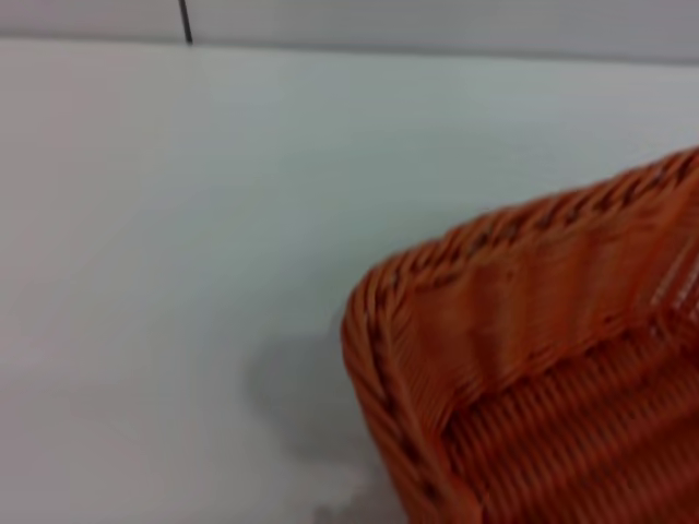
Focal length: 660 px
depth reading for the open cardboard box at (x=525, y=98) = Not in the image.
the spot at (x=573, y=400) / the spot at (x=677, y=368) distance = 0.054 m.
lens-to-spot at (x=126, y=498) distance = 0.271 m.
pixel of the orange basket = (x=524, y=328)
